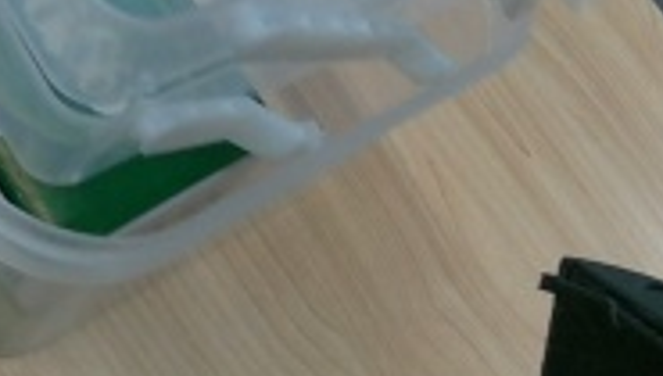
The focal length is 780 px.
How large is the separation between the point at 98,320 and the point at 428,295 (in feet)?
0.455

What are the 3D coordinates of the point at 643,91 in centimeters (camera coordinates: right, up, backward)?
(16.6, 5.1, -46.9)

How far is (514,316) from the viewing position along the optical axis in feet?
1.124

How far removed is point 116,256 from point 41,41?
46 millimetres

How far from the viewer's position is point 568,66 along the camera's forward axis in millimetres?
443

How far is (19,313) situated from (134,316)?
0.063 m

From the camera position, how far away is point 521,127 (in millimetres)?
400

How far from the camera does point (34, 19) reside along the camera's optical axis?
152 millimetres

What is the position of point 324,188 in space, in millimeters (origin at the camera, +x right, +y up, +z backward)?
(-4, 0, -315)

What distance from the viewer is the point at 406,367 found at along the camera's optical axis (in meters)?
0.299

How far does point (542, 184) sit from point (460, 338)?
0.339ft

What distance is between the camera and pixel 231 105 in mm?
171

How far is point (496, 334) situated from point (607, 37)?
0.712 feet

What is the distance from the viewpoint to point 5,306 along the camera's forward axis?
0.183 m

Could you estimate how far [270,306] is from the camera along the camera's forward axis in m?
0.277

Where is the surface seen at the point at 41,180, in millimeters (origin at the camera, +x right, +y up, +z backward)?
(-64, 2, -165)

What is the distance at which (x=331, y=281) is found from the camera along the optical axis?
0.297 m
